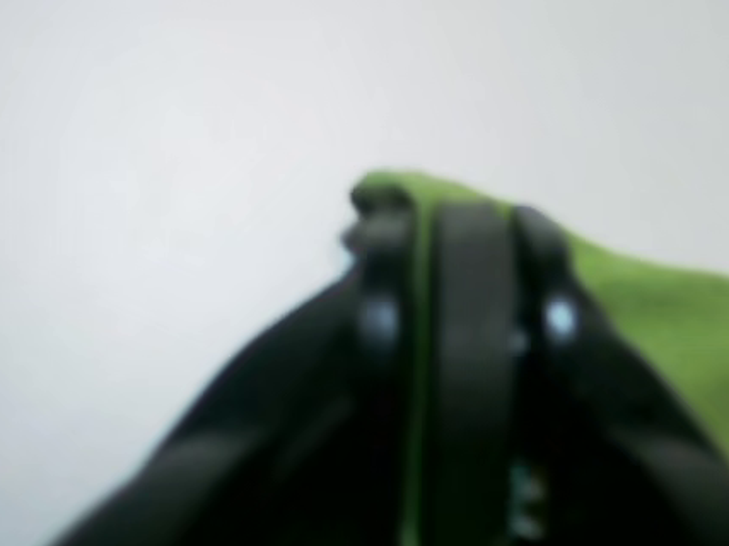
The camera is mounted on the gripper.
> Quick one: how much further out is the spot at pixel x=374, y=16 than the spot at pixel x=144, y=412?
Approximately 23 millimetres.
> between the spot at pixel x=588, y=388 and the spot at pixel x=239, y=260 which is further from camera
I'd go with the spot at pixel x=239, y=260.
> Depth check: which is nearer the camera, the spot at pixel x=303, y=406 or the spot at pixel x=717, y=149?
The spot at pixel x=303, y=406 is nearer the lens.
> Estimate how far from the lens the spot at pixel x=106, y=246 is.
130 millimetres.
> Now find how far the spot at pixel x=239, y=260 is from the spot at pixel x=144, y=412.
About 25 millimetres.
